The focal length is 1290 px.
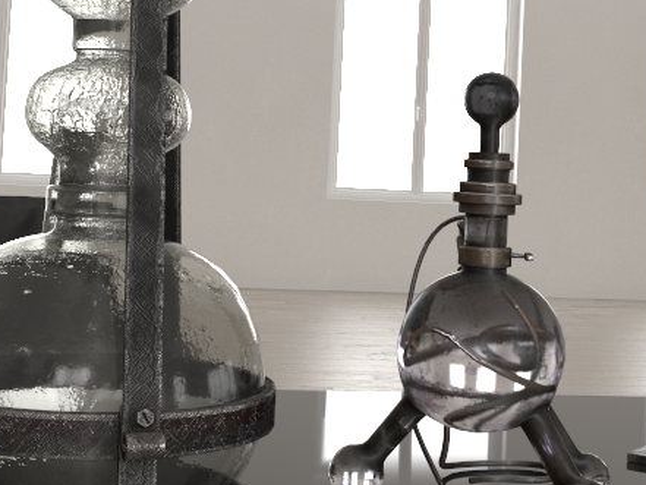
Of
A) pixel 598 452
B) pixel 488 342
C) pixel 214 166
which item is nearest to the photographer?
pixel 488 342

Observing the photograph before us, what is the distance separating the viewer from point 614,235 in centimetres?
1221

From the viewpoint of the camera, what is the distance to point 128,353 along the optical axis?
693 millimetres

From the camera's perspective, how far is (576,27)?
1201 cm

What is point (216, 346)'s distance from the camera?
744 millimetres

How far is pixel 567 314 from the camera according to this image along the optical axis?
10705 millimetres

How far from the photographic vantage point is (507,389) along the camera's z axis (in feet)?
2.87

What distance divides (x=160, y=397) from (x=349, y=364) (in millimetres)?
6820

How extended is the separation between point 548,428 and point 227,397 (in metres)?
0.26

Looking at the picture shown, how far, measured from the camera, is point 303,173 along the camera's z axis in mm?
11685

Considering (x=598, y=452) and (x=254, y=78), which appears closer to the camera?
(x=598, y=452)

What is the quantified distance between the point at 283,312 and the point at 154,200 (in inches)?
361

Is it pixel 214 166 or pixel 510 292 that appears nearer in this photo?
pixel 510 292

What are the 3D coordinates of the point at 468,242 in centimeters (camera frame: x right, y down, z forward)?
(10, 0, 92)

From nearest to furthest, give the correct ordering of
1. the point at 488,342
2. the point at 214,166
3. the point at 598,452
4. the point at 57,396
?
the point at 57,396 < the point at 488,342 < the point at 598,452 < the point at 214,166

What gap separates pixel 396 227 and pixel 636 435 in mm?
10637

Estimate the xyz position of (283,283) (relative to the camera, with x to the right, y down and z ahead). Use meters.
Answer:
(-0.35, 0.36, 11.72)

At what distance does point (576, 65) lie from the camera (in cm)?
1205

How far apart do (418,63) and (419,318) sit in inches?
441

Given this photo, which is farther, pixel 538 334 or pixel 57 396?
pixel 538 334

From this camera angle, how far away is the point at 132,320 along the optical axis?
70 cm

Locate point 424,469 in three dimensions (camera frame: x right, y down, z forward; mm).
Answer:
(81, 180, 1061)

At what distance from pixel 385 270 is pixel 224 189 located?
5.40 feet
